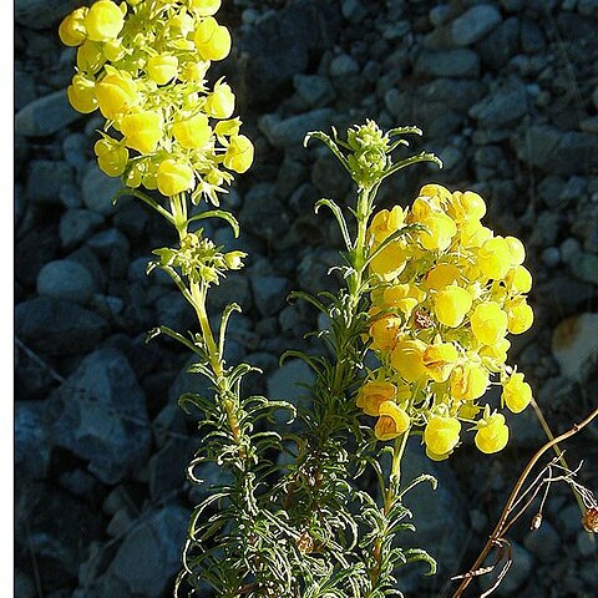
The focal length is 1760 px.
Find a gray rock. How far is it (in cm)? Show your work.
Position in the image: (104, 416)
Endpoints: (95, 351), (113, 482)
Apparent size = √((113 − 95)² + (482 − 351)²) = 132 px
Physical size ≈ 9.2 cm
Depth = focal length × physical size / apparent size = 1760 × 9.2 / 132 = 122.7 cm
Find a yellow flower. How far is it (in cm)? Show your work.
Position in the image: (116, 95)
Endpoints: (110, 118), (121, 74)
Apparent size = √((121 − 110)² + (118 − 74)²) = 45 px
Physical size ≈ 1.3 cm
Depth = focal length × physical size / apparent size = 1760 × 1.3 / 45 = 50.8 cm
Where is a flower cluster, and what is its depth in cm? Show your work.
Position in the image: (445, 322)
Endpoints: (442, 187), (445, 456)
Apparent size = √((445 − 442)² + (456 − 187)²) = 269 px
Physical size ≈ 7.9 cm
Depth = focal length × physical size / apparent size = 1760 × 7.9 / 269 = 51.7 cm
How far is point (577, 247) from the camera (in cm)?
115.5
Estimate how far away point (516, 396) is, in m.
0.533
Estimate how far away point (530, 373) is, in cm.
114.2
